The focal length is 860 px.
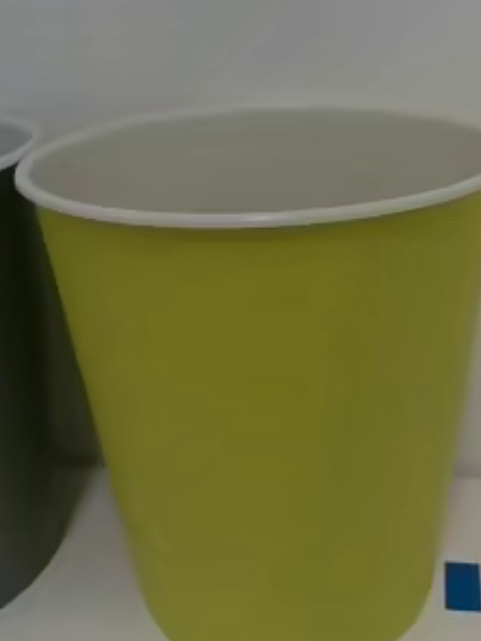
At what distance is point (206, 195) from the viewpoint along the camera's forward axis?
1.513ft

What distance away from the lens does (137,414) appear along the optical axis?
0.338 metres

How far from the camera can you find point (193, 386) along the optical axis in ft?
1.036

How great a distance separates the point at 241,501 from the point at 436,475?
9.6 centimetres

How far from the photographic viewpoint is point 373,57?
1.477 ft

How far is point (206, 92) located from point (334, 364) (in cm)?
21.9

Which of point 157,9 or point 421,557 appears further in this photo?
point 157,9

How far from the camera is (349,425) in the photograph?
32.5cm

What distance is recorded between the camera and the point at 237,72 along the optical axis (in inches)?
18.25

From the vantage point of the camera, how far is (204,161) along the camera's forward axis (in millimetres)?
457

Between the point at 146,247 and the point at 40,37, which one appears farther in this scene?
the point at 40,37

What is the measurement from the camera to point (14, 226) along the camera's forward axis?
38.8 cm

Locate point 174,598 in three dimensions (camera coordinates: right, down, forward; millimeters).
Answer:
(-31, 131, 393)

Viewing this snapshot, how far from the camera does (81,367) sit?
36.4cm

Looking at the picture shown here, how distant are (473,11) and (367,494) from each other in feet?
0.824

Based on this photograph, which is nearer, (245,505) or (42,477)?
(245,505)

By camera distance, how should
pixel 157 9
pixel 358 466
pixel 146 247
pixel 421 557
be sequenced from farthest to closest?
1. pixel 157 9
2. pixel 421 557
3. pixel 358 466
4. pixel 146 247

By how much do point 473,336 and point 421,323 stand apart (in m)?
0.058

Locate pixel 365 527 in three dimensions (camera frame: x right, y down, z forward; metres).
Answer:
(0.053, 0.088, 0.356)

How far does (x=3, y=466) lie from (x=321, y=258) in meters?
0.219

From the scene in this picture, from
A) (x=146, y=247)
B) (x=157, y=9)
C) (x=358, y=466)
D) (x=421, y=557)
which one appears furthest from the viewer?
(x=157, y=9)

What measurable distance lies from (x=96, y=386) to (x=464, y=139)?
0.662 ft

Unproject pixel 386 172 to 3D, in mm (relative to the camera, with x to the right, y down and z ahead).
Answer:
(74, -74, 437)
